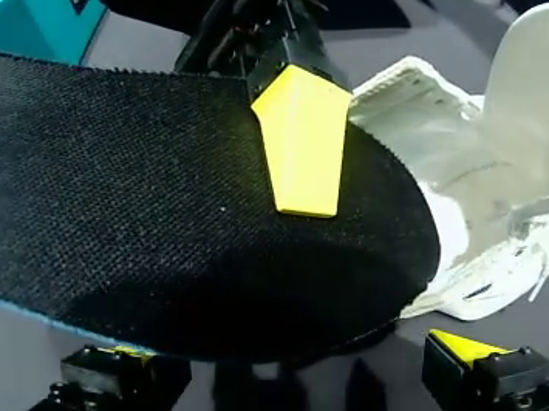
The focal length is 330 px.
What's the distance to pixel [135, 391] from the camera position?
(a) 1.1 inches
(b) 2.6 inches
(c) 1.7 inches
(b)
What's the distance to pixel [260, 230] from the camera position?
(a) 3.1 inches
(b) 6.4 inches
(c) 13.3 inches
(a)
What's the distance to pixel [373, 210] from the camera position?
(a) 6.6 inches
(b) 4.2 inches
(b)
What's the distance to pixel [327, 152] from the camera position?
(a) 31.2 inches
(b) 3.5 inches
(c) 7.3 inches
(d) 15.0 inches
(b)
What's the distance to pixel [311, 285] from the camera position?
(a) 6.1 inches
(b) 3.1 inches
(b)
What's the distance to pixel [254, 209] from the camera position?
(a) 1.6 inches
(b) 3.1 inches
(b)
